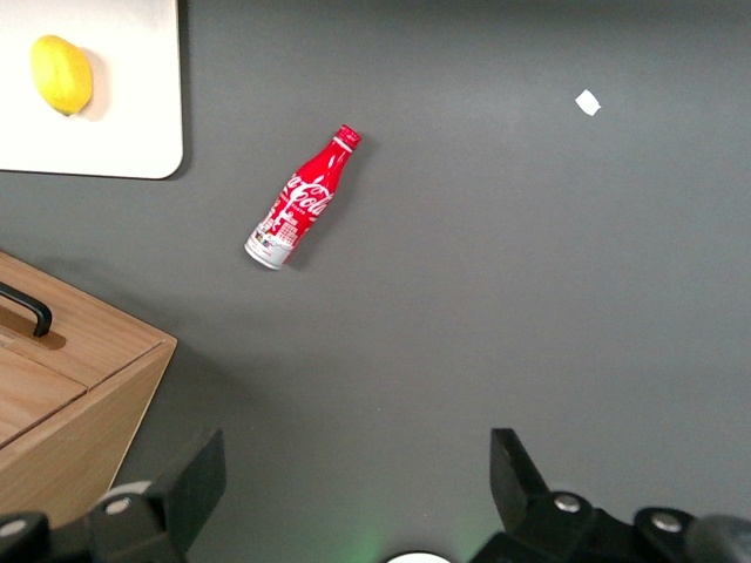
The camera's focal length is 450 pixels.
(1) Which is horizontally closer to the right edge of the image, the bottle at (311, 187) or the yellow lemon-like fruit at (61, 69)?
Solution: the bottle
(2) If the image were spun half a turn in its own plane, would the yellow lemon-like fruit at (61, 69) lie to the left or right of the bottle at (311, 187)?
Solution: right
